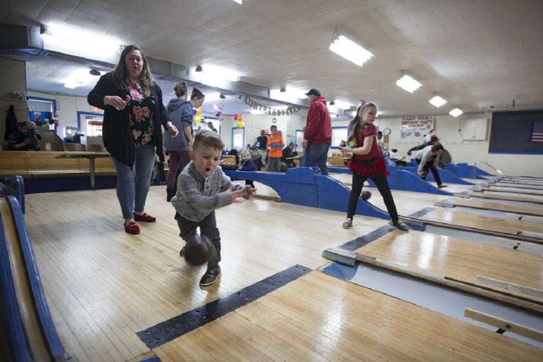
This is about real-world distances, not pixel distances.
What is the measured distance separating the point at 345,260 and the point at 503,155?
1479cm

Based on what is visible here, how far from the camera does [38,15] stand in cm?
481

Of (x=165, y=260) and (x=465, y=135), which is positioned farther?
(x=465, y=135)

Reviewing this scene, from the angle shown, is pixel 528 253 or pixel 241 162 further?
pixel 241 162

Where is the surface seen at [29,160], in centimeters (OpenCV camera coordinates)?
(-426, -37, 507)

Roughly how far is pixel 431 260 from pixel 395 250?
0.26 m

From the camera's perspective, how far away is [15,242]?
1.27 m

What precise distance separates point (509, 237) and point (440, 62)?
520 centimetres

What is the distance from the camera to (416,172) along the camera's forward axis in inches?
305

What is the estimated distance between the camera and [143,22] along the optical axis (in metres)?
4.94

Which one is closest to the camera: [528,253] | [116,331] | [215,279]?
[116,331]

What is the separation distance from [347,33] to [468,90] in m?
6.28

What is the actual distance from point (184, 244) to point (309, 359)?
4.79ft

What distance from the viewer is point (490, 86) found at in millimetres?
8469

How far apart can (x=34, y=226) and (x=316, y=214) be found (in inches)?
112

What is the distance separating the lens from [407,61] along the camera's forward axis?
6.48 meters

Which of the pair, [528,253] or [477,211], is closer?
[528,253]

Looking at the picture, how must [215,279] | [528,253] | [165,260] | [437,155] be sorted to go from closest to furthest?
[215,279] < [165,260] < [528,253] < [437,155]

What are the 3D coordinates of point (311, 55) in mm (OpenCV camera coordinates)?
(885, -2783, 6371)

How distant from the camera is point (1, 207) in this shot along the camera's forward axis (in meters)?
1.44

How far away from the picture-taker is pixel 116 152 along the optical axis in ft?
7.45

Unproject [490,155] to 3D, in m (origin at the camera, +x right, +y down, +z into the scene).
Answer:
(10.01, -1.17, 13.12)

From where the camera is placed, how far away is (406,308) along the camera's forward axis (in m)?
1.39
